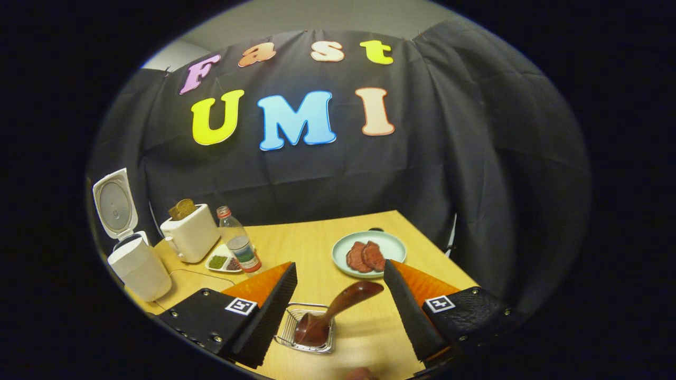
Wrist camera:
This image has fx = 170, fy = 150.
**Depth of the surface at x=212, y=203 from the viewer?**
It's roughly 27.6 inches from the lens.

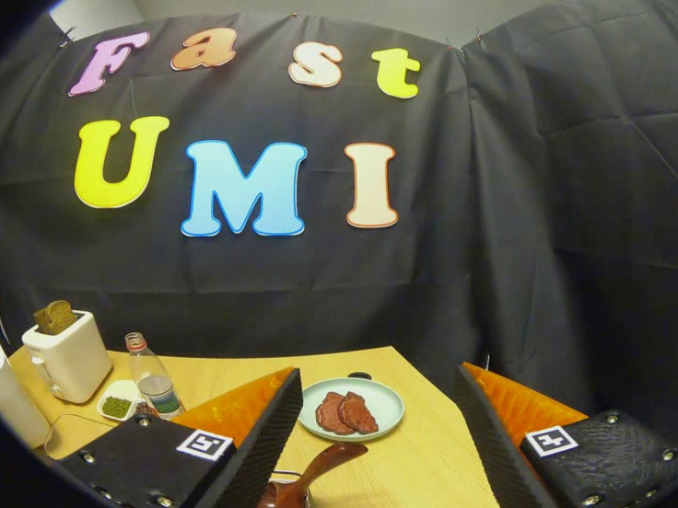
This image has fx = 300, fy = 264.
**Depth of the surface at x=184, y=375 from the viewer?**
It's roughly 22.4 inches from the lens.

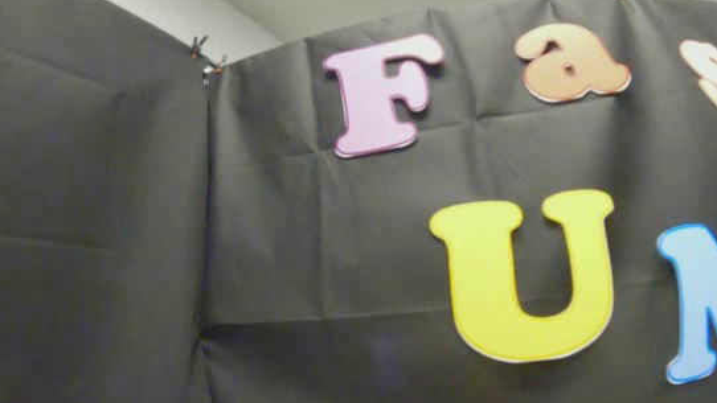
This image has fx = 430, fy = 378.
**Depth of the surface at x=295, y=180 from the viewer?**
It's roughly 38.0 inches from the lens.

